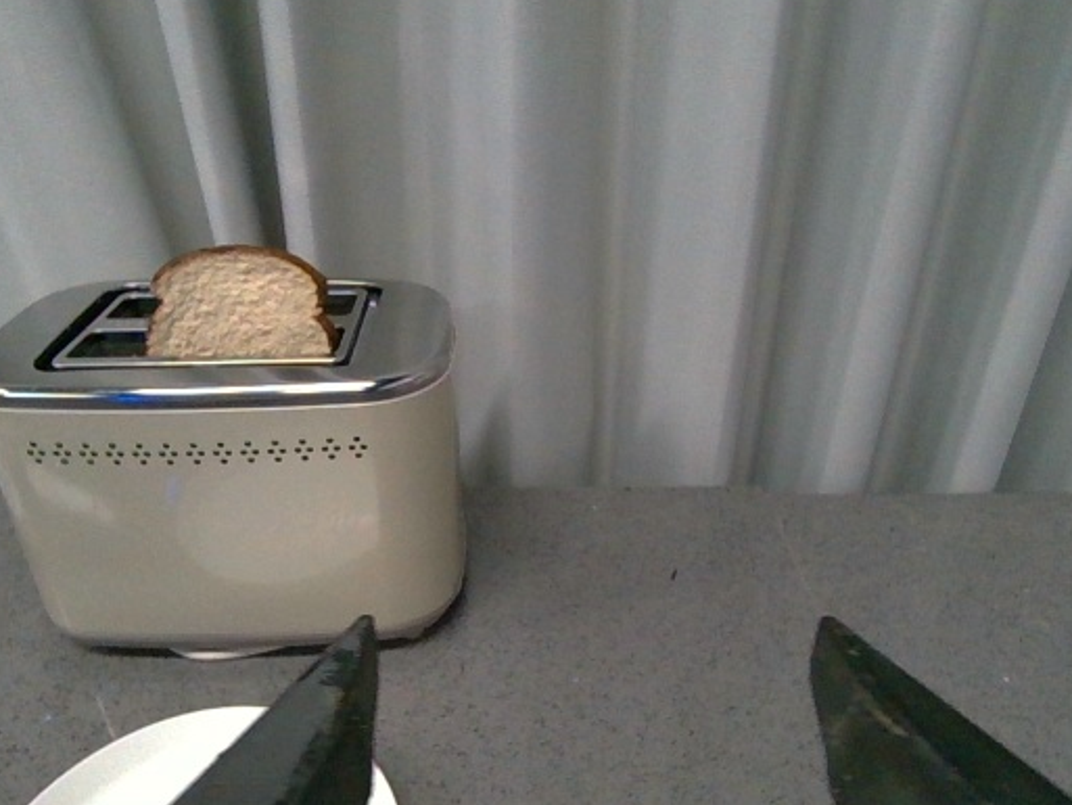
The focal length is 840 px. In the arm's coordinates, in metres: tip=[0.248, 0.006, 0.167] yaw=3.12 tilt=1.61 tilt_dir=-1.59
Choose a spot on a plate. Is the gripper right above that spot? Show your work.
Plate: at (105, 801)
Where the gripper would land: below the picture
Gap right in the picture ≈ -0.217 m
Gap up in the picture ≈ 0.199 m
Picture right, in the arm's axes = (cos(yaw), sin(yaw)) = (cos(3.12), sin(3.12)) = (-1.000, 0.022)
Picture up, in the arm's axes = (-sin(yaw), cos(yaw)) = (-0.022, -1.000)
Move = gap right × picture right + gap up × picture up = -0.217 × (-1.000, 0.022) + 0.199 × (-0.022, -1.000) = (0.213, -0.204) m
Target = tip + move = (0.248, 0.006) + (0.213, -0.204) = (0.461, -0.198) m
Length of the move = √(0.213² + (-0.204)²) = 0.295 m
Lined up (within 0.02 m)? 0.295 ≥ 0.02, so no
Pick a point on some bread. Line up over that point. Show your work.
Bread: at (243, 306)
Where the gripper would land: below the picture
Gap right in the picture ≈ -0.153 m
Gap up in the picture ≈ 0.345 m
Picture right, in the arm's axes = (cos(yaw), sin(yaw)) = (cos(3.12), sin(3.12)) = (-1.000, 0.022)
Picture up, in the arm's axes = (-sin(yaw), cos(yaw)) = (-0.022, -1.000)
Move = gap right × picture right + gap up × picture up = -0.153 × (-1.000, 0.022) + 0.345 × (-0.022, -1.000) = (0.145, -0.348) m
Target = tip + move = (0.248, 0.006) + (0.145, -0.348) = (0.393, -0.342) m
Length of the move = √(0.145² + (-0.348)²) = 0.377 m
Lined up before the move (within 0.02 m)? 0.377 ≥ 0.02, so no
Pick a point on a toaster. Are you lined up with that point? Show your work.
Toaster: at (220, 463)
Where the gripper would land: below the picture
Gap right in the picture ≈ -0.159 m
Gap up in the picture ≈ 0.287 m
Picture right, in the arm's axes = (cos(yaw), sin(yaw)) = (cos(3.12), sin(3.12)) = (-1.000, 0.022)
Picture up, in the arm's axes = (-sin(yaw), cos(yaw)) = (-0.022, -1.000)
Move = gap right × picture right + gap up × picture up = -0.159 × (-1.000, 0.022) + 0.287 × (-0.022, -1.000) = (0.153, -0.290) m
Target = tip + move = (0.248, 0.006) + (0.153, -0.290) = (0.401, -0.284) m
Length of the move = √(0.153² + (-0.290)²) = 0.328 m
Lined up (within 0.02 m)? 0.328 ≥ 0.02, so no
